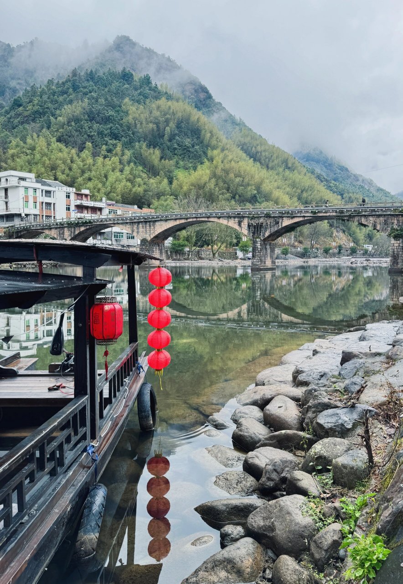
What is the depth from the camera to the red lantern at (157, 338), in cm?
729.7
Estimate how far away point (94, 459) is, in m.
4.30
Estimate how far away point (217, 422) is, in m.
6.98
